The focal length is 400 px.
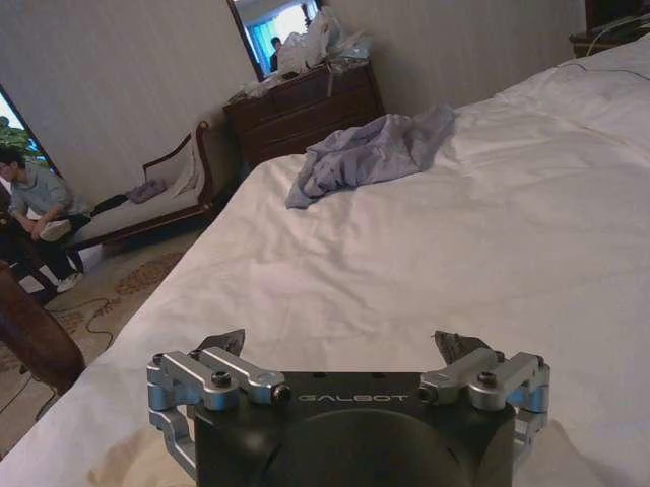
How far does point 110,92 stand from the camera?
11.351ft

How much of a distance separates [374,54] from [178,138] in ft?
6.054

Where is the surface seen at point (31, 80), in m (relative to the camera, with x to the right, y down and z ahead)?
(-2.551, -1.475, 3.499)

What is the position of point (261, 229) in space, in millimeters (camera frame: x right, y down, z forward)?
(-152, -44, 1038)

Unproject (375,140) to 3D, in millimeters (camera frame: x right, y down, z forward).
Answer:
(155, -300, 1121)

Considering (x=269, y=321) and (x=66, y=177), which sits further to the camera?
(x=66, y=177)

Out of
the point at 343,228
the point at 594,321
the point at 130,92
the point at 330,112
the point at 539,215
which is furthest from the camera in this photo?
the point at 130,92

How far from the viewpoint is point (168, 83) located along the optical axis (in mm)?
3358

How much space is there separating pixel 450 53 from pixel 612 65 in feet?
7.164

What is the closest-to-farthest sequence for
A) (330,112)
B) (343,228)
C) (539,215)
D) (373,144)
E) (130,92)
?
(539,215) → (343,228) → (373,144) → (330,112) → (130,92)

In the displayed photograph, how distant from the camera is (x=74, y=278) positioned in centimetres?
331.5

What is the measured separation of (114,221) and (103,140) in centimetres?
91.6

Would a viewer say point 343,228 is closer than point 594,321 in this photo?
No

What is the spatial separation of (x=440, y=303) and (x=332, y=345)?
15.9 cm

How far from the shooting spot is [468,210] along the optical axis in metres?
0.733

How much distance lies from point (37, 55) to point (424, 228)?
4.062 meters

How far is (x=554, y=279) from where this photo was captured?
0.499 m

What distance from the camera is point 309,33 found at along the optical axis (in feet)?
9.056

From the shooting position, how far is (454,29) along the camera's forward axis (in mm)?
2902

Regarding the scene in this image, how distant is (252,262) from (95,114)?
3.529m

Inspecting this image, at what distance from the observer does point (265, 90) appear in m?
2.846

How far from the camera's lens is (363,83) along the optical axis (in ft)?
8.977

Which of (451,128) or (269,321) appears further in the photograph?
(451,128)
